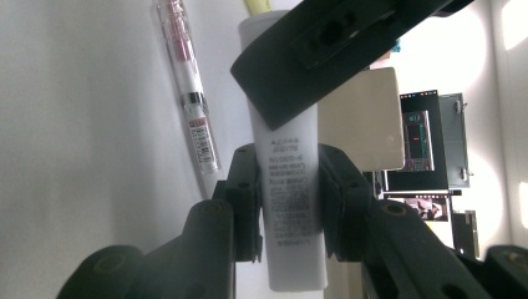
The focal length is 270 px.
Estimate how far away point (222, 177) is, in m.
0.150
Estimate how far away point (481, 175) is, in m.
2.711
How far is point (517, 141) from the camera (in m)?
2.563
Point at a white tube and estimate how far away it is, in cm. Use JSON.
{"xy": [287, 145], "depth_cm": 8.1}
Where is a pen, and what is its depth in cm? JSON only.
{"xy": [171, 13], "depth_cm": 12.4}
